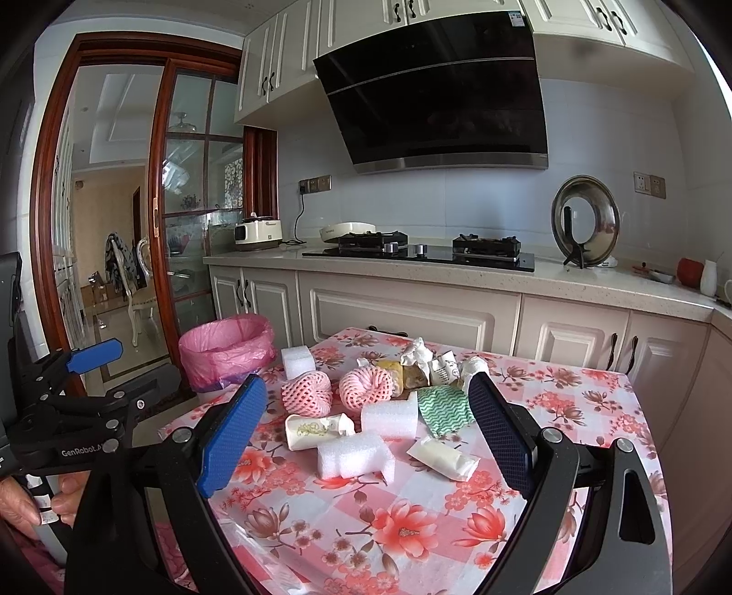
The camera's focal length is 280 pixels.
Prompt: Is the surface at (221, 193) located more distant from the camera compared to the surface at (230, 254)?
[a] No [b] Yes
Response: [b]

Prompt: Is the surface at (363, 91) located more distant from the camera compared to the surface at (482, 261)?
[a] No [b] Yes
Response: [b]

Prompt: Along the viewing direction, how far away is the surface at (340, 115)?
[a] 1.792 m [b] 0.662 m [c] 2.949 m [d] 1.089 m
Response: [d]

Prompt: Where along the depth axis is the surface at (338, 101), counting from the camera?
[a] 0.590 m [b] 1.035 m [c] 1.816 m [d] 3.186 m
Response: [b]

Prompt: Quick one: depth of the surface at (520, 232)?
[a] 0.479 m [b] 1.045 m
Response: [b]

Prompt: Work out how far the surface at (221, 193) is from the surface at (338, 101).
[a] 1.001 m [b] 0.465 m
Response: [a]

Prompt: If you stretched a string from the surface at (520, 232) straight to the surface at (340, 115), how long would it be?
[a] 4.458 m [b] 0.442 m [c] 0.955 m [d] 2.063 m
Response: [c]

